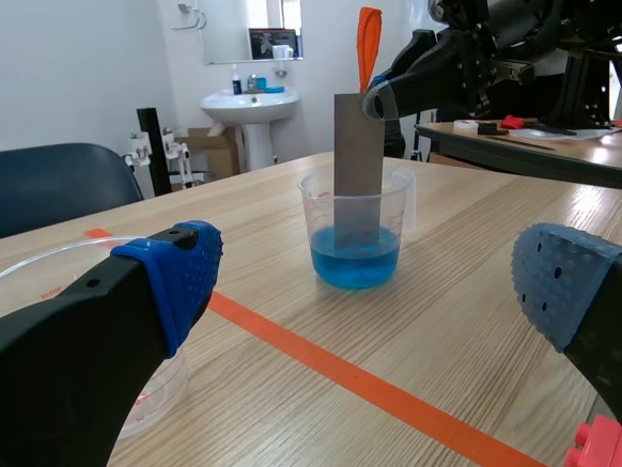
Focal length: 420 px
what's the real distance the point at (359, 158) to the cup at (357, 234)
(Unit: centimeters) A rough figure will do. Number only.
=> 7
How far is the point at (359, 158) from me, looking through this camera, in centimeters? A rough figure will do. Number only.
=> 35
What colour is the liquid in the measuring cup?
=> Bright blue
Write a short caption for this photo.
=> A robot arm holds a flat grey strip in a clear measuring cup on a wooden table.
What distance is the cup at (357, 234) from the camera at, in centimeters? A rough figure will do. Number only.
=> 33
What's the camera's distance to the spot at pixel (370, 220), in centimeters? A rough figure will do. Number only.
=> 32
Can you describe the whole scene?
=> A robot gripper's fingers frame a wood-grain table where a clear measuring cup holds some liquid, and another black robot arm is lowering a flat grey piece into it. A clear round container sits on the left, and tape runs across the tabletop. In the background there are a chair, a sink with a mirror above it, and another table with various items on it.
